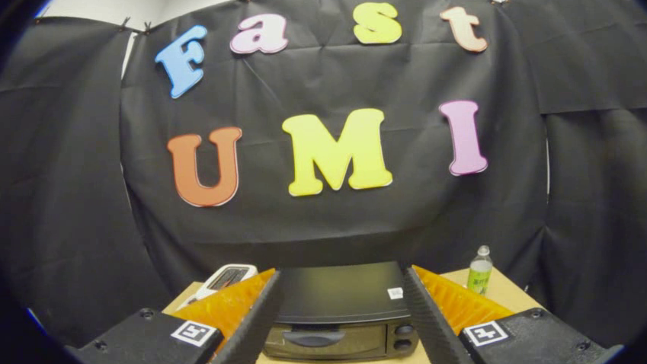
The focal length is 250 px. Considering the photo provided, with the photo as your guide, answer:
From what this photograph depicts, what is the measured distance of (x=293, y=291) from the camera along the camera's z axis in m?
0.474

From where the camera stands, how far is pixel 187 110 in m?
0.834

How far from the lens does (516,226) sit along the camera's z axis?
80.4 cm

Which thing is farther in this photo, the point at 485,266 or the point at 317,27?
the point at 317,27

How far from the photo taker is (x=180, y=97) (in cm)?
83.3

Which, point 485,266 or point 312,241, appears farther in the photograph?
point 312,241

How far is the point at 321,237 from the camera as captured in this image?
81.5 centimetres

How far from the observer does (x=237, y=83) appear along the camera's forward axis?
829 mm

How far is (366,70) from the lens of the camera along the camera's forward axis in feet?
2.724

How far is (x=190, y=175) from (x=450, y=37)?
129.4cm

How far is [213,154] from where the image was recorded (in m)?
0.833

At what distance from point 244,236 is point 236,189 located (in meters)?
0.189

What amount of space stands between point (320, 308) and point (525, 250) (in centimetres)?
103.4

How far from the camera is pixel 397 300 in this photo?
1.311 ft

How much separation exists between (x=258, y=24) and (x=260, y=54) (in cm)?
20.8

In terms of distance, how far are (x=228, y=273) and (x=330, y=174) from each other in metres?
0.493

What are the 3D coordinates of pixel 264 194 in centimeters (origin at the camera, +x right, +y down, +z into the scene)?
(-20.3, 5.0, 83.0)

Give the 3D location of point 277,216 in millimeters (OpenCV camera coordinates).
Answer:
(-161, 136, 827)

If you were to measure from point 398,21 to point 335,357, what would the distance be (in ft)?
4.404

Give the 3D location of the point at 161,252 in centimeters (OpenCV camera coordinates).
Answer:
(-69.9, 34.5, 83.1)

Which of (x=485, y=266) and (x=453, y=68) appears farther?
(x=453, y=68)
